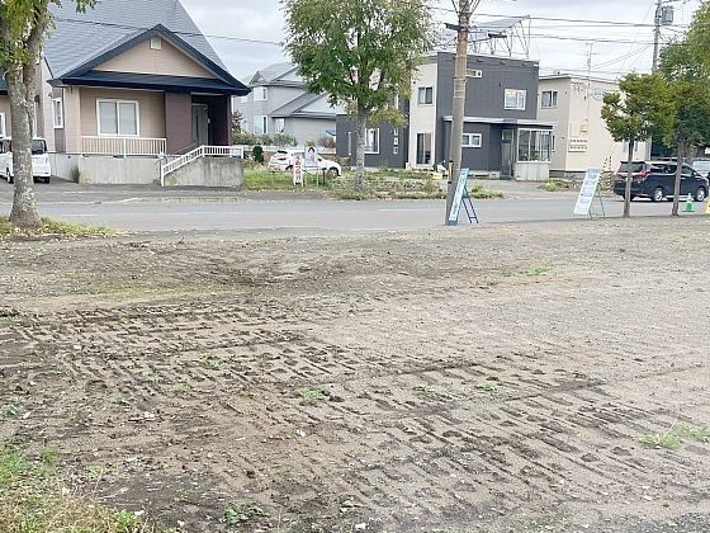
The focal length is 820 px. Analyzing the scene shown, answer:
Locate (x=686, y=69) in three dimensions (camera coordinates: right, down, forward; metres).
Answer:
(10.81, -6.43, 26.58)

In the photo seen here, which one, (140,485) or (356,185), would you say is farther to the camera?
(356,185)

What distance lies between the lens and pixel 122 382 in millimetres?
5894

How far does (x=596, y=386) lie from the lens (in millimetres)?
5930

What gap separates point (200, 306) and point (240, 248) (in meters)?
5.35

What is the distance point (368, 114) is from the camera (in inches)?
1257

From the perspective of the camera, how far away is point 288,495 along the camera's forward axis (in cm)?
402

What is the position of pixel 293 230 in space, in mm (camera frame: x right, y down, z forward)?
(-1324, -778, 17922)

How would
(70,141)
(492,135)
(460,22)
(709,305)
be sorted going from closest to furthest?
(709,305), (460,22), (70,141), (492,135)

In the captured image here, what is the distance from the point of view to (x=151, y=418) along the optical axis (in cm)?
510

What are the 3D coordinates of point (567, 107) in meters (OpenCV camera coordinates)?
(13.61, -10.19, 52.49)

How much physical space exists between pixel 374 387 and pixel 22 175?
11.4 meters

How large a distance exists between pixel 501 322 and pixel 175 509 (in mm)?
5000

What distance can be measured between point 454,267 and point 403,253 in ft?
5.47

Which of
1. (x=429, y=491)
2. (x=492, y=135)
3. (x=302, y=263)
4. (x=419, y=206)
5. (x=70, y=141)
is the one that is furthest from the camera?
(x=492, y=135)

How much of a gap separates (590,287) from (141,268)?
240 inches

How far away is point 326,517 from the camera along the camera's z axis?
12.4ft

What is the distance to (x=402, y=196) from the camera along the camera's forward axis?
106 feet

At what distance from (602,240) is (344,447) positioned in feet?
43.9

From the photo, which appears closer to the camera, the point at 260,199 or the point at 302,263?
the point at 302,263

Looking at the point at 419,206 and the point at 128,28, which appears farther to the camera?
the point at 128,28

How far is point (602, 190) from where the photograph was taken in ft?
133

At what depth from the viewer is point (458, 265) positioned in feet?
41.0
